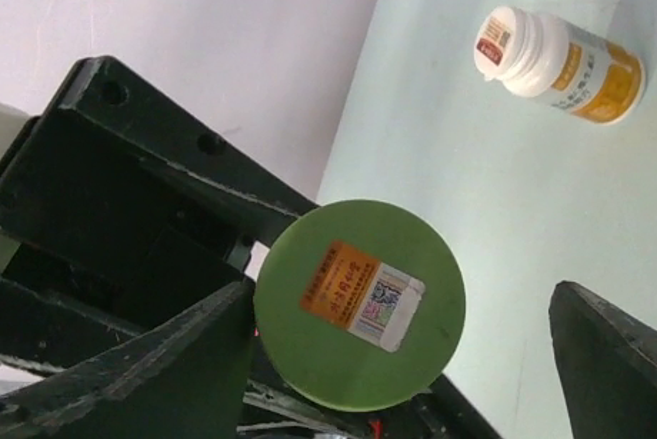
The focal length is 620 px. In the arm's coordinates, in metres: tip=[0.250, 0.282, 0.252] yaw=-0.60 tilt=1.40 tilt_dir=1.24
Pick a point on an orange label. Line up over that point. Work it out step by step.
Orange label: at (339, 286)
Where the gripper would land: (402, 294)
Error right in the picture ≈ 0.000 m
Error up in the picture ≈ 0.000 m
Picture right, in the arm's axes = (cos(yaw), sin(yaw)) = (cos(-0.60), sin(-0.60)) = (0.825, -0.565)
Picture up, in the arm's axes = (-sin(yaw), cos(yaw)) = (0.565, 0.825)
Move = error right × picture right + error up × picture up = 0.000 × (0.825, -0.565) + 0.000 × (0.565, 0.825) = (0.000, 0.000) m
Goal = tip + move = (0.250, 0.282) + (0.000, 0.000) = (0.250, 0.282) m
Distance to move = √(0.000² + 0.000²) = 0.000 m
Lined up already (within 0.02 m)? 0.000 < 0.02, so yes
